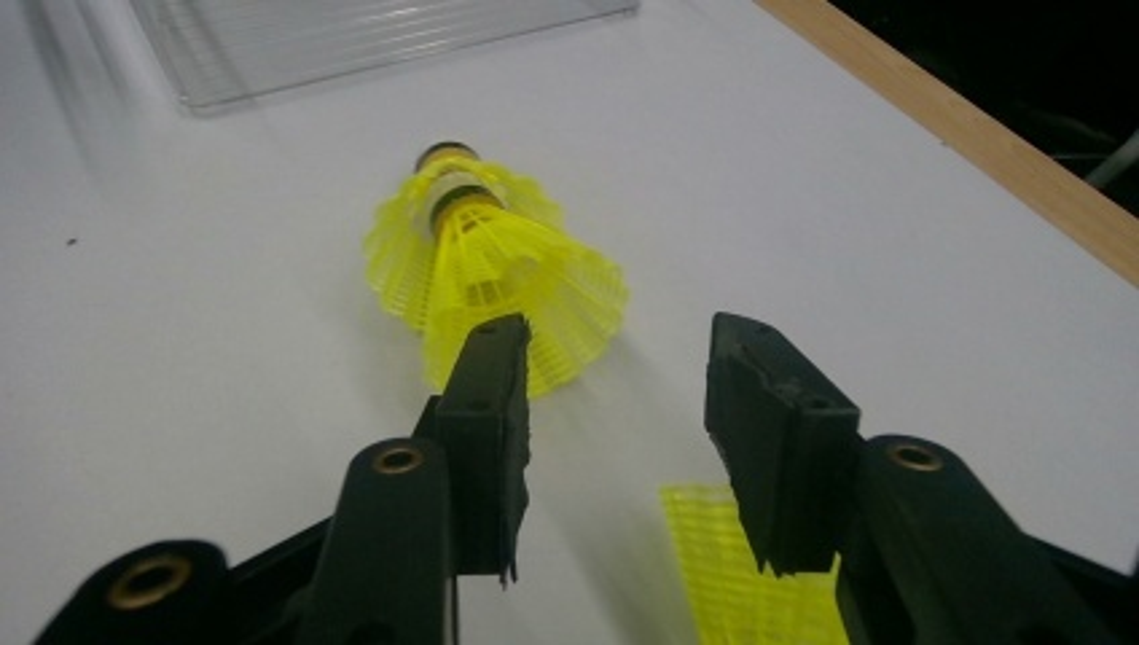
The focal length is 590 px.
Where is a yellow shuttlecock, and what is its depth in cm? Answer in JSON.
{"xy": [492, 264], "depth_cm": 18.1}
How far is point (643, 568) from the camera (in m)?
0.171
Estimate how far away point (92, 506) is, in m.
0.159
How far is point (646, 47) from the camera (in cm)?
32.9
